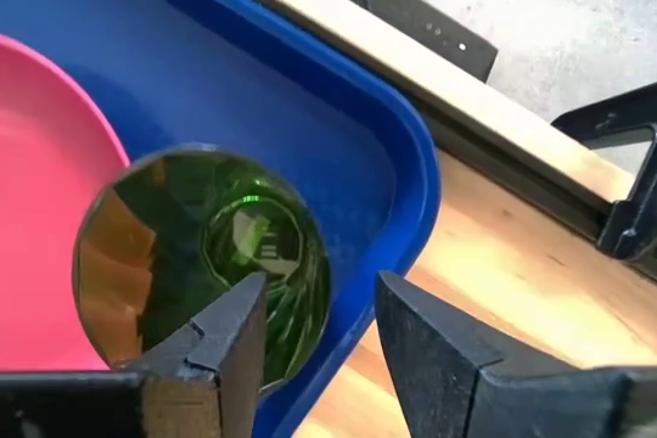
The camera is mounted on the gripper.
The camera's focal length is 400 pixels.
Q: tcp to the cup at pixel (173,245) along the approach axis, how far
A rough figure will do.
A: 4 cm or so.
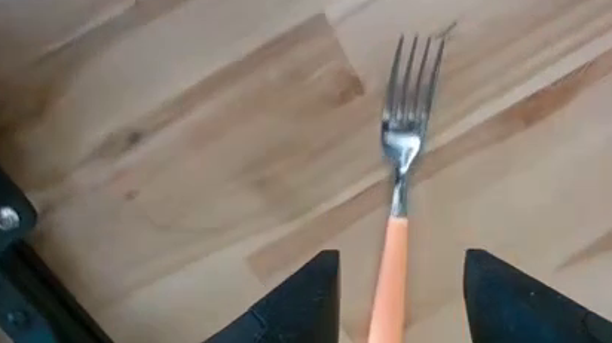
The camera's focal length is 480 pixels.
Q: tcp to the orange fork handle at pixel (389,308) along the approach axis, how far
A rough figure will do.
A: 13 cm or so.
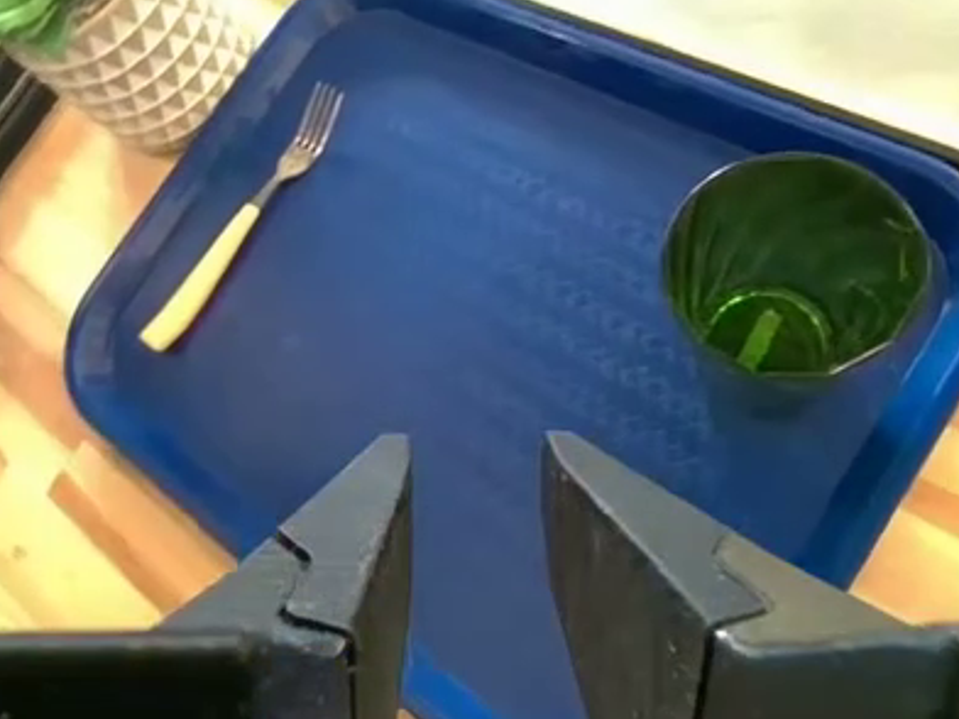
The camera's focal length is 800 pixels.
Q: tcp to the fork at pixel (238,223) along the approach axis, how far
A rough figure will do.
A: 41 cm or so.
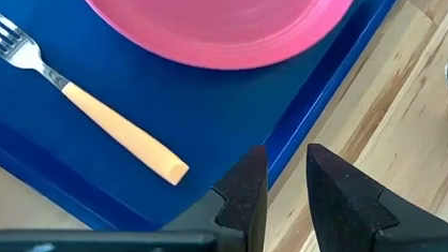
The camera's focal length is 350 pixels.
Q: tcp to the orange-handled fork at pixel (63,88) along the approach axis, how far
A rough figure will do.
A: 15 cm or so.
